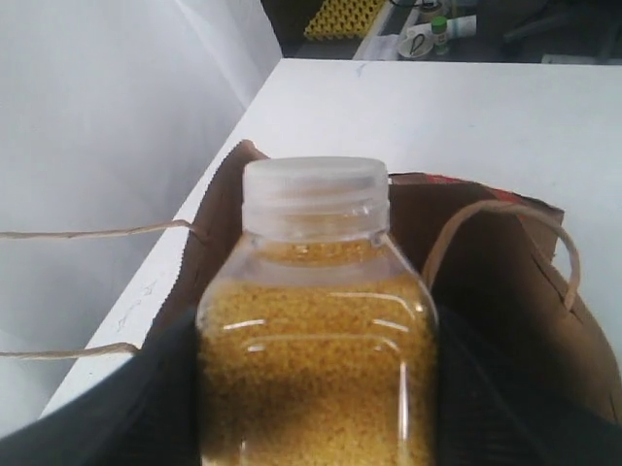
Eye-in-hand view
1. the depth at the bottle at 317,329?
About 9 centimeters.
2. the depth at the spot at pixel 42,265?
About 58 centimeters.
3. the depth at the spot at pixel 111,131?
About 63 centimeters.
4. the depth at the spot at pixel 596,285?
About 45 centimeters.
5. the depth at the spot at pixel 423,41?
About 213 centimeters.
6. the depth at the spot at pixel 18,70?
About 52 centimeters.
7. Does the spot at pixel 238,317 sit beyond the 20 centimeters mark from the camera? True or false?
False.
